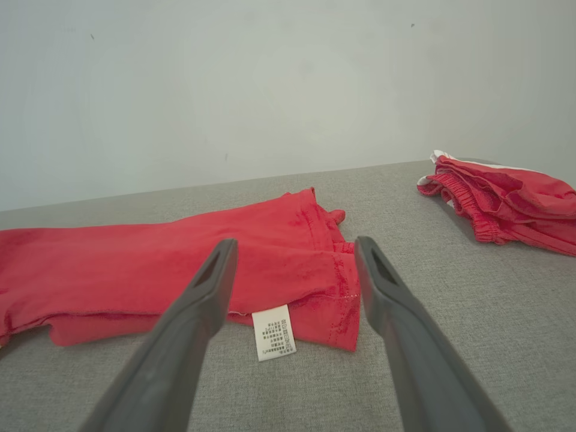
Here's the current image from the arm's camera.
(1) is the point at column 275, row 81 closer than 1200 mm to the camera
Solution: yes
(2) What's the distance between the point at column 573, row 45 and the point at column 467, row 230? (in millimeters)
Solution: Close to 565 mm.
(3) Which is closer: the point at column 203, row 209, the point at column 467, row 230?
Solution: The point at column 467, row 230 is closer to the camera.
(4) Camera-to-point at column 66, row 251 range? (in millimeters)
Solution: The camera is 249 mm from the point at column 66, row 251.
